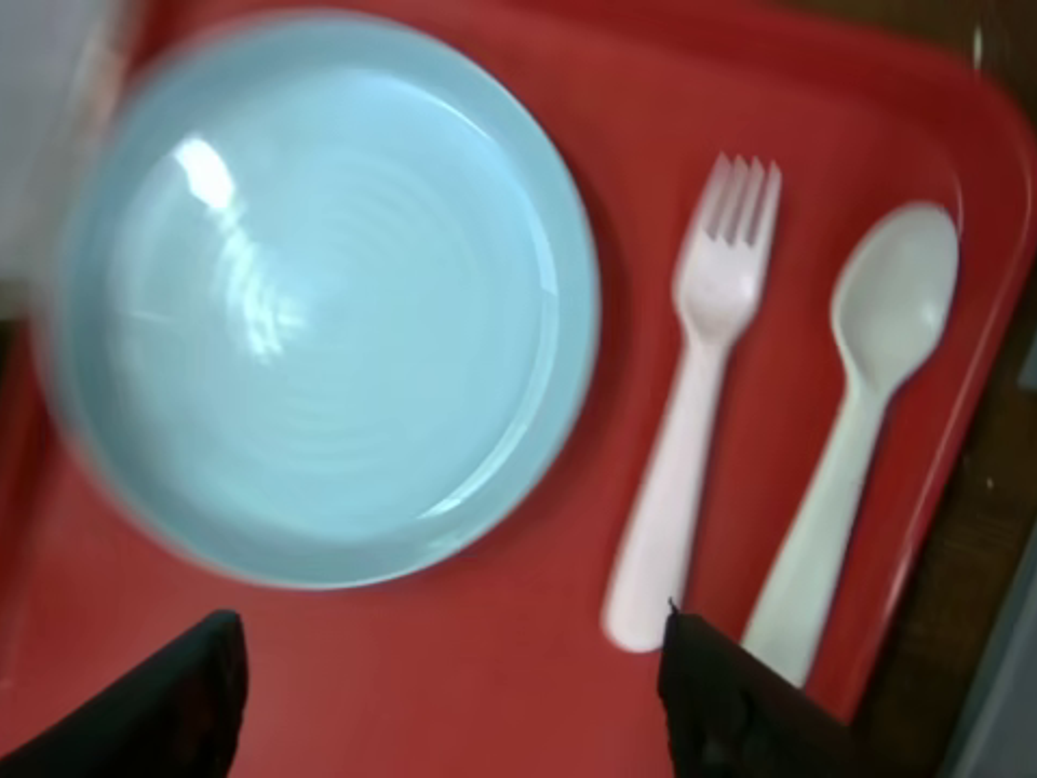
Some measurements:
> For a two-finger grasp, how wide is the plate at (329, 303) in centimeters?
I'd say 18.7cm.
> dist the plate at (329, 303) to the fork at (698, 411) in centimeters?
They're about 13.1cm apart.
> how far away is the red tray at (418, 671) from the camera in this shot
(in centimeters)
24.7cm, roughly.
